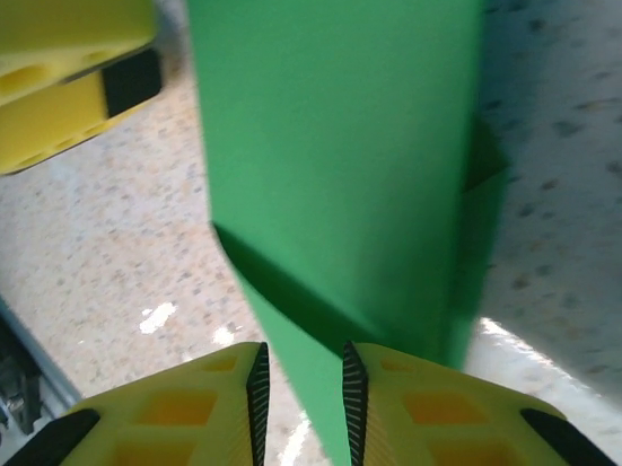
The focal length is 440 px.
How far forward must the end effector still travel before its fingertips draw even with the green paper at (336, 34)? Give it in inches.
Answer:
1.9 in
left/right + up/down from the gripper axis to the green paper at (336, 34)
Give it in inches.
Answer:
right: 0.3 in; up: 2.4 in
